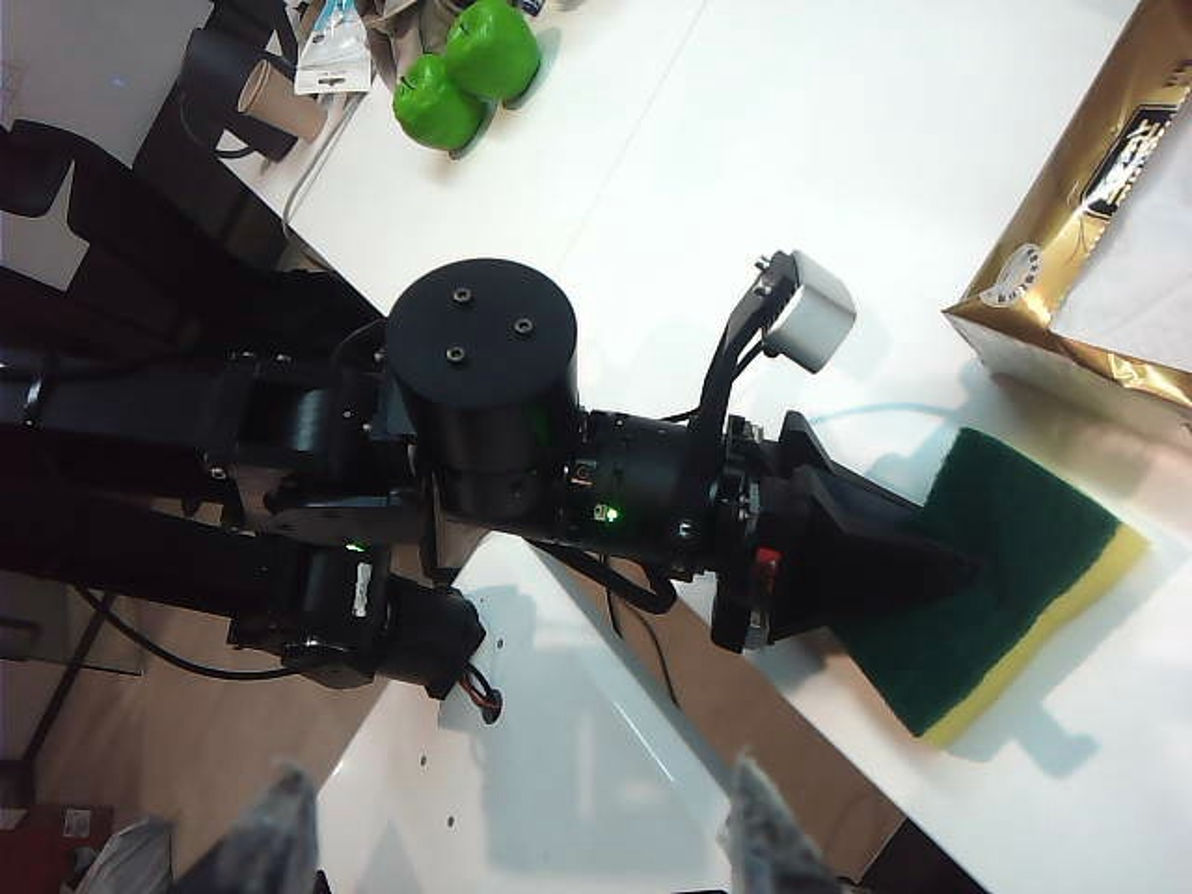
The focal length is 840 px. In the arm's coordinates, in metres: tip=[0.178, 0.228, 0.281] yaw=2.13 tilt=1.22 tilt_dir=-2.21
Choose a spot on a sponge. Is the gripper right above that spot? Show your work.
Sponge: at (941, 656)
Going straight down, the gripper lands at: (1177, 878)
Error right in the image ≈ -0.051 m
Error up in the image ≈ 0.072 m
Image right, in the arm's axes = (cos(yaw), sin(yaw)) = (cos(2.13), sin(2.13)) = (-0.531, 0.848)
Image up, in the arm's axes = (-sin(yaw), cos(yaw)) = (-0.848, -0.531)
Move = error right · image right + error up · image up = -0.051 · (-0.531, 0.848) + 0.072 · (-0.848, -0.531) = (-0.034, -0.081) m
Goal = tip + move = (0.178, 0.228) + (-0.034, -0.081) = (0.144, 0.147) m
Length of the move = √((-0.034)² + (-0.081)²) = 0.088 m
Lined up (within 0.02 m)? 0.088 ≥ 0.02, so no
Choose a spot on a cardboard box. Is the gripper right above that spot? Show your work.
Cardboard box: at (1045, 265)
Going straight down, the gripper lands at: (1177, 878)
Error right in the image ≈ 0.026 m (as if seen from straight overhead; perspective puts the point's pixel left of the landing spot)
Error up in the image ≈ 0.181 m
Image right, in the arm's axes = (cos(yaw), sin(yaw)) = (cos(2.13), sin(2.13)) = (-0.531, 0.848)
Image up, in the arm's axes = (-sin(yaw), cos(yaw)) = (-0.848, -0.531)
Move = error right · image right + error up · image up = 0.026 · (-0.531, 0.848) + 0.181 · (-0.848, -0.531) = (-0.167, -0.074) m
Goal = tip + move = (0.178, 0.228) + (-0.167, -0.074) = (0.011, 0.154) m
Length of the move = √((-0.167)² + (-0.074)²) = 0.183 m
Lined up (within 0.02 m)? 0.183 ≥ 0.02, so no
